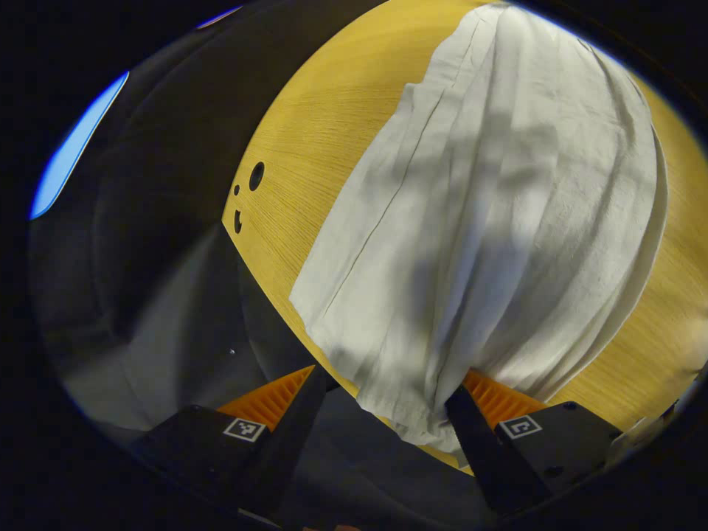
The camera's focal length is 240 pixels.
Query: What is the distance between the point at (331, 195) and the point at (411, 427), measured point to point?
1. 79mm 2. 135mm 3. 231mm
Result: 3
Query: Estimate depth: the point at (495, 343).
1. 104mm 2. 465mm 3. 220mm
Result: 1
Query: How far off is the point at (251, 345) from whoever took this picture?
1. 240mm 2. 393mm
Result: 2
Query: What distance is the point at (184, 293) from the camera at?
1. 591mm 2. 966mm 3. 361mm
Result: 3
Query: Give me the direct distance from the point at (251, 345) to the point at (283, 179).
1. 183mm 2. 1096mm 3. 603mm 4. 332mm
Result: 4
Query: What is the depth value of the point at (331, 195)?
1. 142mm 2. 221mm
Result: 2
